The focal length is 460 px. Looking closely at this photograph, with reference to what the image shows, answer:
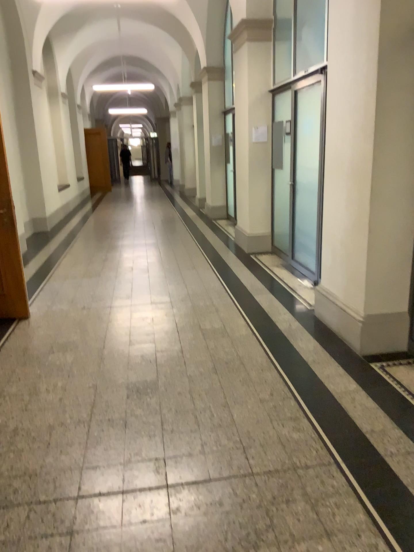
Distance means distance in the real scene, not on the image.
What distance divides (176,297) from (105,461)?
2.51m

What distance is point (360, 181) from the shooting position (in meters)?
3.22

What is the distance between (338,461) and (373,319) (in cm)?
132

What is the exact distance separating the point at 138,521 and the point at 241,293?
10.1 feet

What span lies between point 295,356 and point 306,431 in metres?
0.95

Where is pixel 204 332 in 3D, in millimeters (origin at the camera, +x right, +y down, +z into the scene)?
(-25, 481, 3854)

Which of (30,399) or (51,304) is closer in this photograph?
(30,399)

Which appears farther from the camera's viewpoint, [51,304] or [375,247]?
[51,304]

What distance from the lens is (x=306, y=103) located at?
480 cm

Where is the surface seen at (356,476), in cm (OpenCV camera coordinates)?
(68, 93, 212)

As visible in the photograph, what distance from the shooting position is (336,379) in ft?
9.87

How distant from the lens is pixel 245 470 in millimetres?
2189

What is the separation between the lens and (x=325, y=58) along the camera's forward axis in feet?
11.3

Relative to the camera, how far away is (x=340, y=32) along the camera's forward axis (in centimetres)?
312

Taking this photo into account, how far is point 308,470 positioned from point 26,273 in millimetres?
3735

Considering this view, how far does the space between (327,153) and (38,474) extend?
278 centimetres

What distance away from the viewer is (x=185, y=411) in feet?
8.82

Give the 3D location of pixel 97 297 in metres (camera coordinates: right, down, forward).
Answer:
(-1.14, 0.24, 4.74)

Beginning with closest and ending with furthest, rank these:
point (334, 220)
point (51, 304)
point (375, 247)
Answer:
point (375, 247)
point (334, 220)
point (51, 304)

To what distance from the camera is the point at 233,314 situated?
4219 mm

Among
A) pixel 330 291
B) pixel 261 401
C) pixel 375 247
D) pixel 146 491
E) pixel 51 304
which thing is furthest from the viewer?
pixel 51 304

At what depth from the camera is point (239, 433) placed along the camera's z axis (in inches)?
97.1
